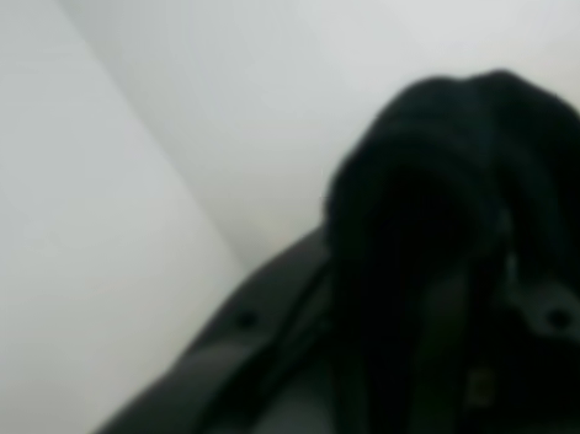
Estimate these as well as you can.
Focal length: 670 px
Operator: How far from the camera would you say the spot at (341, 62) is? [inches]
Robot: It's 22.3 inches away.
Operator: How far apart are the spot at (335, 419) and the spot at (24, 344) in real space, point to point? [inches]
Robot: Around 18.5 inches, point to point.
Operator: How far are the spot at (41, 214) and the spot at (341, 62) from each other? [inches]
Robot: About 10.4 inches, straight-line.
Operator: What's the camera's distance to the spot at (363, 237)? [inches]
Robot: Maybe 3.4 inches.
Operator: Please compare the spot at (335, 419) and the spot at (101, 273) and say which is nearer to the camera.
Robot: The spot at (335, 419) is closest.
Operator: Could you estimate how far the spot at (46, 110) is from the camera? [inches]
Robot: Its depth is about 22.6 inches.
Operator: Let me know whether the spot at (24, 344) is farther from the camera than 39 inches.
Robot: no
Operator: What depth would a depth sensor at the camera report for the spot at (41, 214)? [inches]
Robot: 21.8 inches.
